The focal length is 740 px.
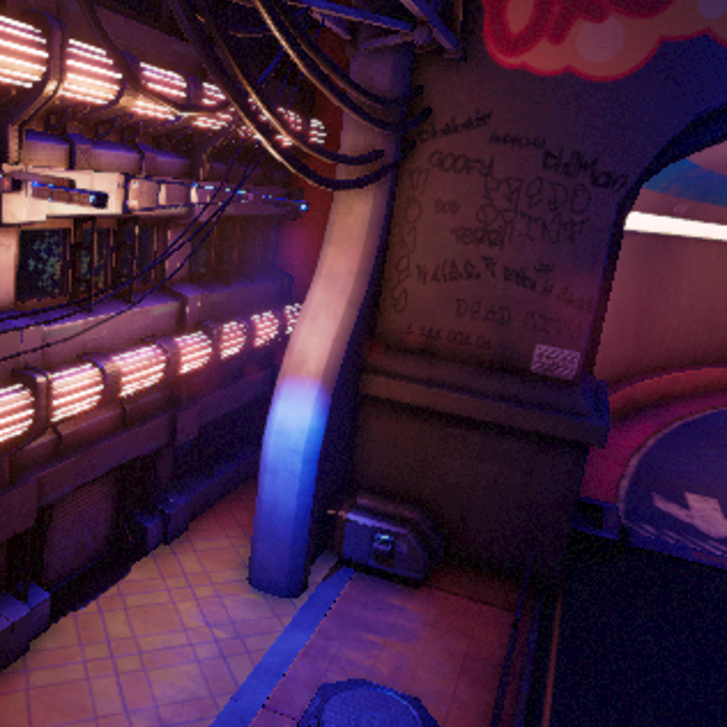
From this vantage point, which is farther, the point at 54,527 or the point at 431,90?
the point at 431,90

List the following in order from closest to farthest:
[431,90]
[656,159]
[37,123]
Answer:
[37,123], [431,90], [656,159]

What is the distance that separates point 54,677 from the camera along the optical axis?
11.3 m

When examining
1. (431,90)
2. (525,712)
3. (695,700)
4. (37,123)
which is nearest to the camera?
(37,123)

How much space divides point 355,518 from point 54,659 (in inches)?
251

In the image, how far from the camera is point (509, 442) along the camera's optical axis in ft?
52.9

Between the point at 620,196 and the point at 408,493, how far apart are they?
307 inches

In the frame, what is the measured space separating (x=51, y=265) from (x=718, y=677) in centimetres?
1434

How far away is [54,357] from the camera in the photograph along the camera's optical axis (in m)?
11.1

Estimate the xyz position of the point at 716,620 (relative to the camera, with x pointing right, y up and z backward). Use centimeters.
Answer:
(767, -561, -1666)

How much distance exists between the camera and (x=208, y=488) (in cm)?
1737

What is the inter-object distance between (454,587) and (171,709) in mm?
6829

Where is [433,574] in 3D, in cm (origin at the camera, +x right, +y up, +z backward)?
(148, -460, -1629)

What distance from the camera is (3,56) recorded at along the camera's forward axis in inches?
329

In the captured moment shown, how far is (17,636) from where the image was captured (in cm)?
1140

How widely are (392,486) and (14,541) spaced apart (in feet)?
27.3

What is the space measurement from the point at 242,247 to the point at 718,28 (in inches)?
422

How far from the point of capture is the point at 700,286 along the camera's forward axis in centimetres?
3680

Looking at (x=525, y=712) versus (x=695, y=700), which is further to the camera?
(x=695, y=700)

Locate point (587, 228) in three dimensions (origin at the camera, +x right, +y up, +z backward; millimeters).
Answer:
(4513, 2746, -15252)

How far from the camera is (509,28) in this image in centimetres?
1497

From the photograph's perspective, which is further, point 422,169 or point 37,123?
point 422,169

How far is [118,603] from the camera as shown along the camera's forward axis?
527 inches
